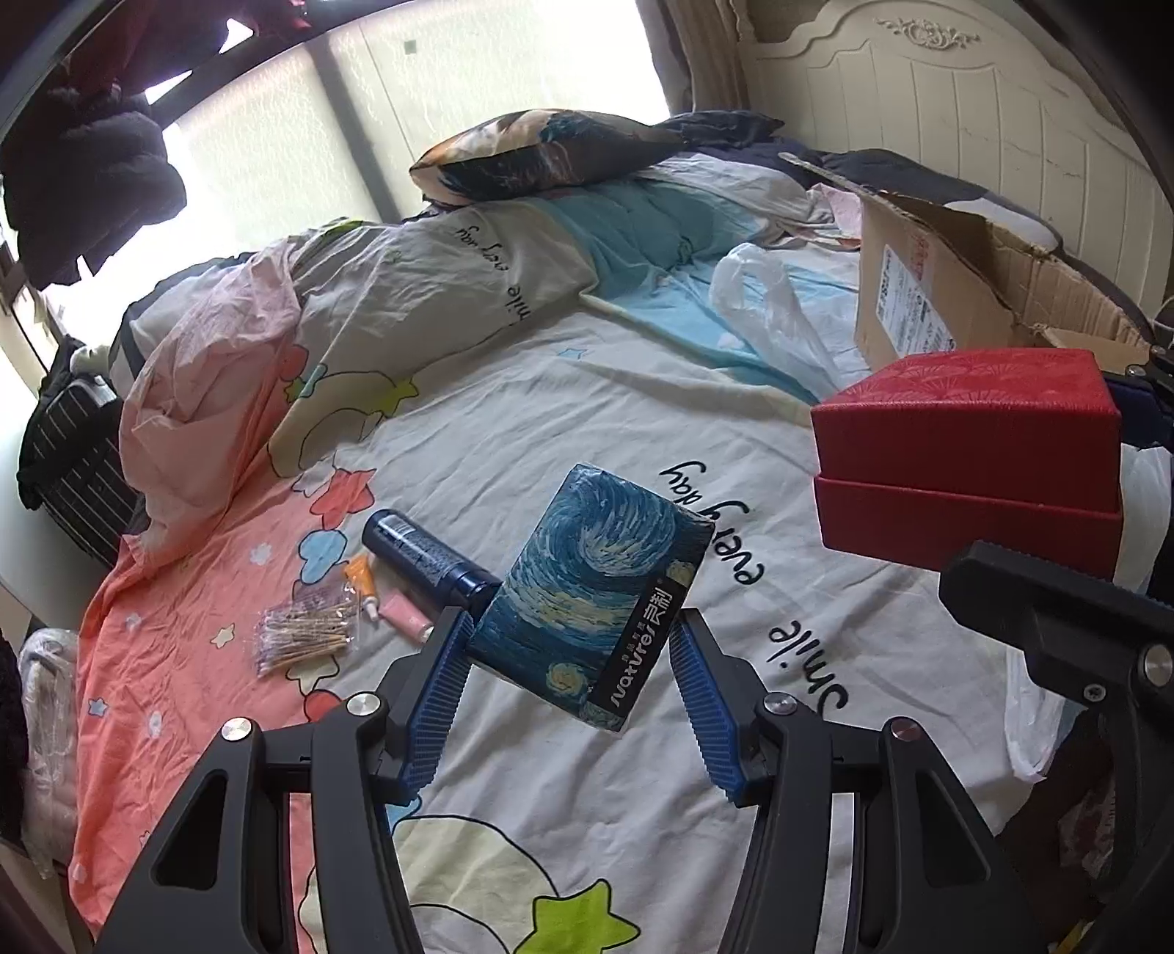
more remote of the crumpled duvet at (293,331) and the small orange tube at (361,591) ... the crumpled duvet
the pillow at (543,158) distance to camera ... 19.5 inches
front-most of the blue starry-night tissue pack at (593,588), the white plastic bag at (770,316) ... the blue starry-night tissue pack
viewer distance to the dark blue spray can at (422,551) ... 11.7 inches
